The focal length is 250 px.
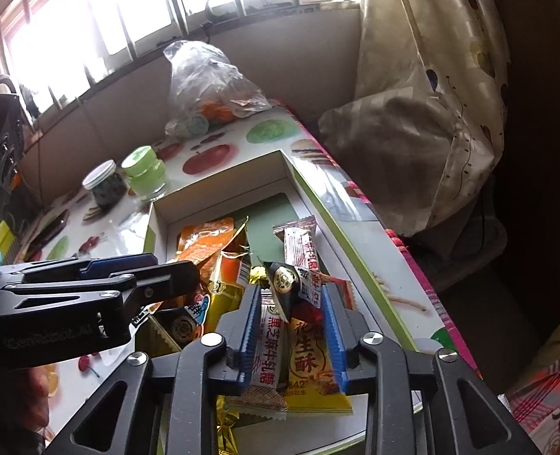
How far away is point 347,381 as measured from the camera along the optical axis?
2.49 inches

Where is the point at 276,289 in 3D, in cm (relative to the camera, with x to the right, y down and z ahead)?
(-0.2, 2.9, 11.4)

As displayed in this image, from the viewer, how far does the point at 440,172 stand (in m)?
0.413

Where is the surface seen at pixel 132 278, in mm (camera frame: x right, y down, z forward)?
(-66, 23, 97)

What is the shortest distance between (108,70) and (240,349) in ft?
2.407

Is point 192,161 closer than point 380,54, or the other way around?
point 192,161

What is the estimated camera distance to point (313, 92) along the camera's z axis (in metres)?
0.576

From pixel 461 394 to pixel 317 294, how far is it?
0.082 meters

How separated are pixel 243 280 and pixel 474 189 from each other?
0.468 metres

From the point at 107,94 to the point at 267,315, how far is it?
67.6 centimetres

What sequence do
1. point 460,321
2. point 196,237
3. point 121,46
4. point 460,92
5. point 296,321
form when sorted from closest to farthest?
point 296,321 → point 196,237 → point 460,92 → point 121,46 → point 460,321

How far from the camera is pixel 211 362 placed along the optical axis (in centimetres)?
7.0

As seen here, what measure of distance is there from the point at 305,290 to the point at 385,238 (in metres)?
0.101

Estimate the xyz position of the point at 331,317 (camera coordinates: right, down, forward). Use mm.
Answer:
(19, 34, 91)

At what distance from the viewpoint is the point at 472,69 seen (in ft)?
0.969

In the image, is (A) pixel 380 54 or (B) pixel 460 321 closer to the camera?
(A) pixel 380 54

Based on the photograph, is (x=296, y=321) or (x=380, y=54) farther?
(x=380, y=54)

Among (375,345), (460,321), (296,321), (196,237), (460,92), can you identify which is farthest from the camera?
(460,321)

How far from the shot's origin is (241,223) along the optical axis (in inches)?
9.23

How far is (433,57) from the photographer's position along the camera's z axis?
321 millimetres

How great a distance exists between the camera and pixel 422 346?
120 mm

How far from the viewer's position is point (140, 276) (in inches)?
4.38

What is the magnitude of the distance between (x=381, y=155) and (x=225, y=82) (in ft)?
1.120
